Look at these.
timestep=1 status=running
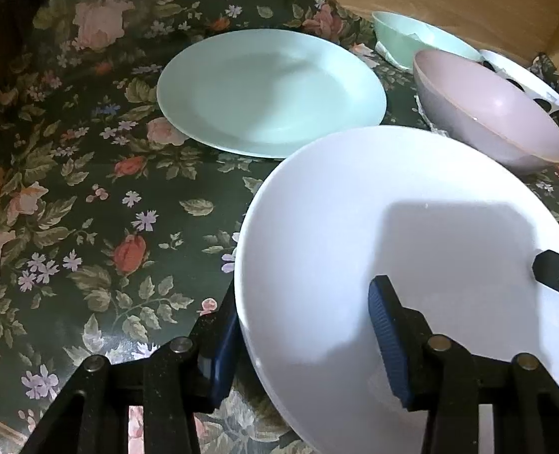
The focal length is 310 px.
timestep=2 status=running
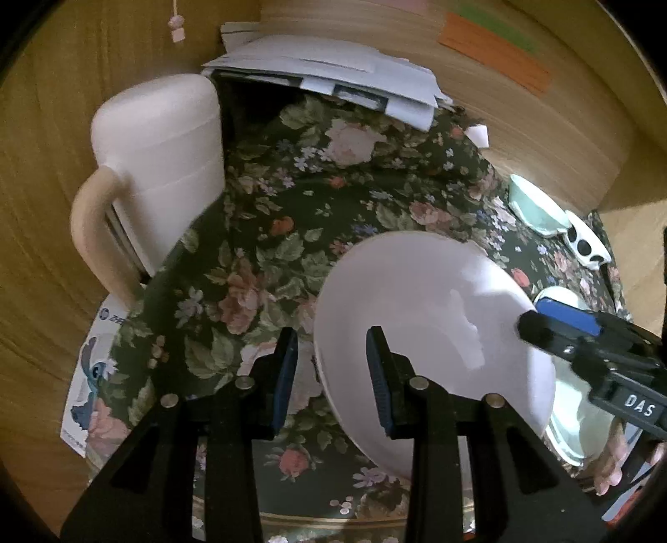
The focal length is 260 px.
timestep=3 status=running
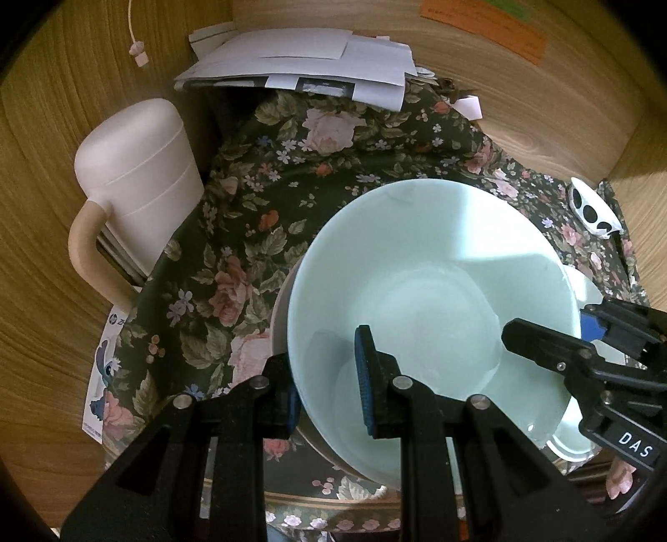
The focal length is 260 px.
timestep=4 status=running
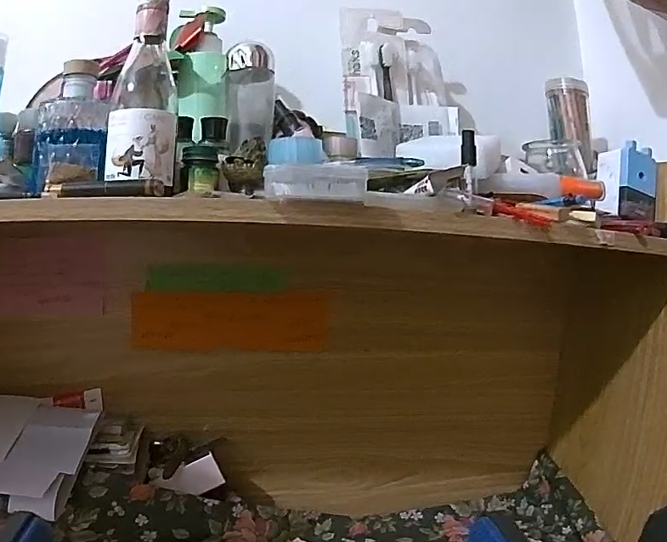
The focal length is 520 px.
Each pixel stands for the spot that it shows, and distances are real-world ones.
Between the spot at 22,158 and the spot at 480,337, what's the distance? Approx. 52.8 cm.
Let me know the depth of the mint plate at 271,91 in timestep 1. Approx. 23.5 cm.
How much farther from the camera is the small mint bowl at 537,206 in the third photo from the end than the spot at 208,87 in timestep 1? 5.7 cm.
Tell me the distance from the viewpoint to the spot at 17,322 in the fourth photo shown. Approx. 48.7 cm.
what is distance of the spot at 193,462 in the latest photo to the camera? Approx. 47.0 cm.
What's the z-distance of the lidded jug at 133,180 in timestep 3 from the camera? Approx. 10.3 cm.
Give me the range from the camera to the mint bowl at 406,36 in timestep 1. Approx. 24.5 cm.
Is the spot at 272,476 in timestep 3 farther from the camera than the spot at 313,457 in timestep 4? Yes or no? No.
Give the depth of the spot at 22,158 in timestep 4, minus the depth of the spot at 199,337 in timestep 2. 25.9 cm.
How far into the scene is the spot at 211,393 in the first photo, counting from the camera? Approx. 6.9 cm.
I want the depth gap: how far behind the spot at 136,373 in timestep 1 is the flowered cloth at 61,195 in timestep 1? Approx. 8.7 cm.
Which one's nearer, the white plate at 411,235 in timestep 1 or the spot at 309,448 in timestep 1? The spot at 309,448 in timestep 1.
